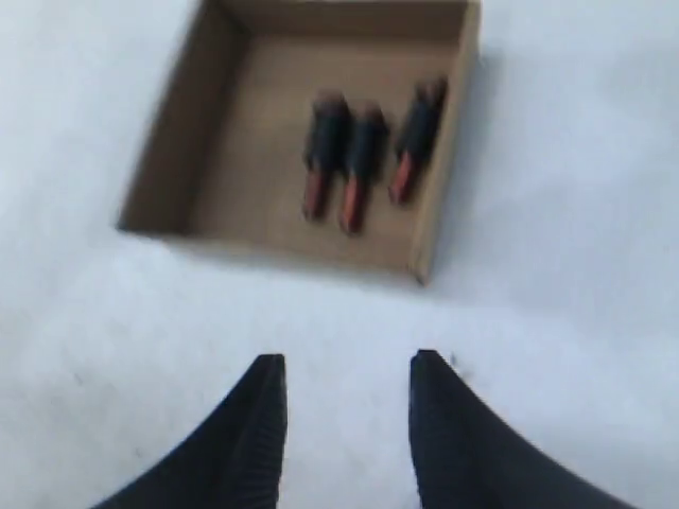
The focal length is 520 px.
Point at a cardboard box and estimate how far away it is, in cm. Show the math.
Location: (223, 174)
Opposite edges: (168, 89), (451, 148)
Apparent size = sqrt((451 - 168)^2 + (148 - 89)^2) = 289 px
Physical size: about 17.9 cm
Depth = focal length * physical size / apparent size = 520 * 17.9 / 289 = 32.2 cm
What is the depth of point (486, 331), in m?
0.270
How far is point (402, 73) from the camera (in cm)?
33.2
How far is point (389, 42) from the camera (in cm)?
34.0
